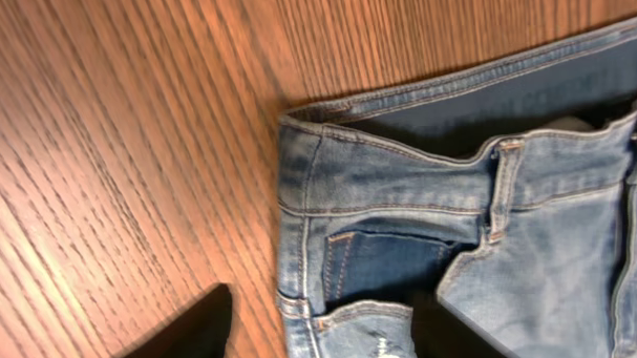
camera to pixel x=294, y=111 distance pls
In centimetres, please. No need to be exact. 15 centimetres
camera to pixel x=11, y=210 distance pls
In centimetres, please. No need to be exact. 13 centimetres
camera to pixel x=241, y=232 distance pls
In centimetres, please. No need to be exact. 16 centimetres
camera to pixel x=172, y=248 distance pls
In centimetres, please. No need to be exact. 15 centimetres
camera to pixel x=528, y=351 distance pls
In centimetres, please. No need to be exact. 21 centimetres
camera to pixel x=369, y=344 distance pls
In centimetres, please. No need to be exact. 18 centimetres
